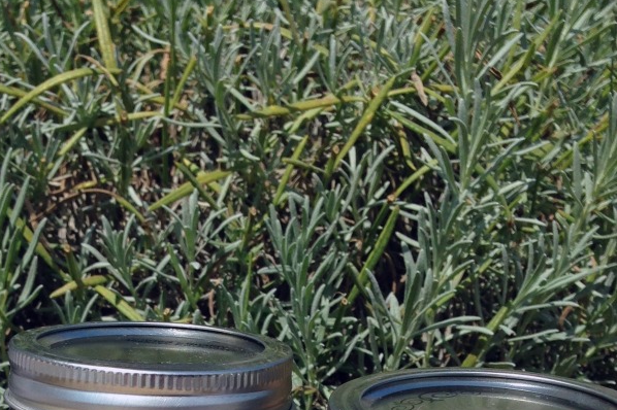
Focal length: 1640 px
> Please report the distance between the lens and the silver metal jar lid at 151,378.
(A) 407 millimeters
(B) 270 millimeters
A
